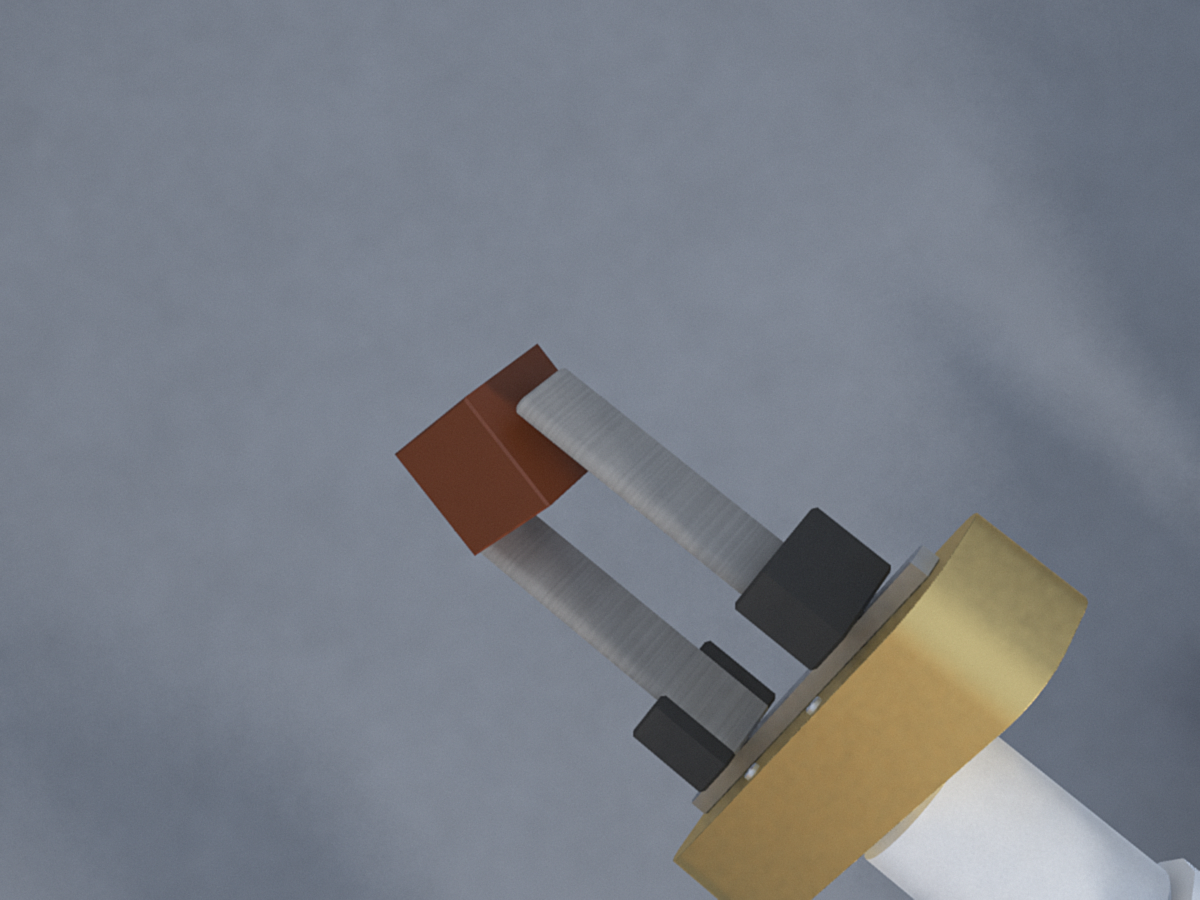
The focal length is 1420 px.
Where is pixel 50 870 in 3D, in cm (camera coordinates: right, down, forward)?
(-28.6, 21.8, 73.5)

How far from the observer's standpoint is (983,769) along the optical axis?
35.8 centimetres

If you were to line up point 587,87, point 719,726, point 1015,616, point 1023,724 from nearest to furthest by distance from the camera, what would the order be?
point 1015,616
point 719,726
point 1023,724
point 587,87

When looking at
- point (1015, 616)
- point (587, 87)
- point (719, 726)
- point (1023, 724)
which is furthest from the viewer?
point (587, 87)

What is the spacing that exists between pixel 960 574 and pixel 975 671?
0.022m

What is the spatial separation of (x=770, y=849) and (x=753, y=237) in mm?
478

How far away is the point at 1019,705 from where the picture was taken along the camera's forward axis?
0.319 metres

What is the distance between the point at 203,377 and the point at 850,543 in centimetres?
50.7

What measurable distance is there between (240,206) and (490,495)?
47.6 cm

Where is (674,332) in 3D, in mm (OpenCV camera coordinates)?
(42, -66, 790)

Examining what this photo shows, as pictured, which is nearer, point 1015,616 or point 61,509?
point 1015,616

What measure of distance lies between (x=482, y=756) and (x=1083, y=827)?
436 mm

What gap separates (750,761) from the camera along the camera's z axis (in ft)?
1.311

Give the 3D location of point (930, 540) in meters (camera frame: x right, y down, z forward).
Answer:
(0.180, 0.049, 0.770)

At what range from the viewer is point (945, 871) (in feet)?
1.164

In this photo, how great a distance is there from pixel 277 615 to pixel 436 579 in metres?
0.087

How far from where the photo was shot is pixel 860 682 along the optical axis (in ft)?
1.110

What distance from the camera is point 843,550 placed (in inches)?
14.40

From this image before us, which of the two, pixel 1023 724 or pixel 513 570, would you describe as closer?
pixel 513 570

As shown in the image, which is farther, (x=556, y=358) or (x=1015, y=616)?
(x=556, y=358)

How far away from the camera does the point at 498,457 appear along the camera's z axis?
14.77 inches

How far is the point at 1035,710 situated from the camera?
75.4 cm

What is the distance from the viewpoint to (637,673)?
397 millimetres
